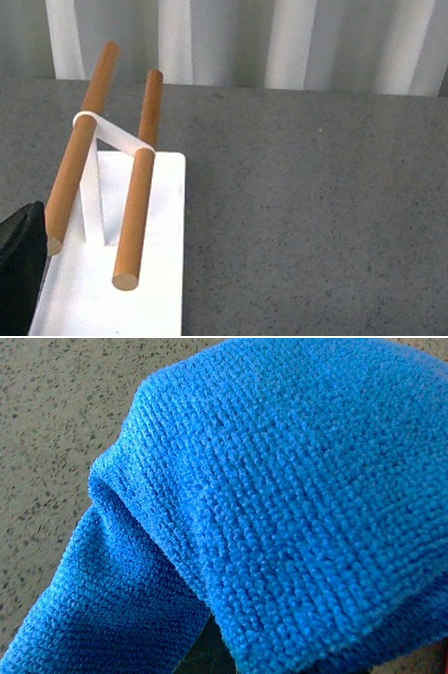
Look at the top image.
Estimate the sideways and vertical offset of the rack near [109, 304] from the gripper's line of sight.
A: 8.4 cm to the left / 25.5 cm down
B: 8.4 cm to the left / 25.5 cm up
C: 8.4 cm to the right / 25.5 cm up
D: 8.4 cm to the right / 25.5 cm down
Answer:
A
how far forward along the gripper's axis is the rack near [109, 304] relative to the finger tips
A: 19.7 cm
B: 40.7 cm
Answer:
A
